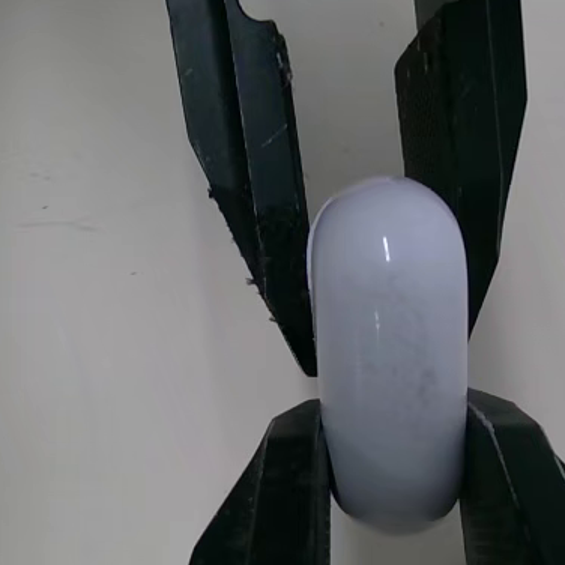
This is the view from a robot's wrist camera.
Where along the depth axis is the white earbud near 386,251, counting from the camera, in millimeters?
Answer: Approximately 74 millimeters
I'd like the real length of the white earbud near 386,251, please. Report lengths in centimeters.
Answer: Approximately 4.9 centimeters
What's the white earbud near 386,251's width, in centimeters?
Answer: Approximately 2.0 centimeters
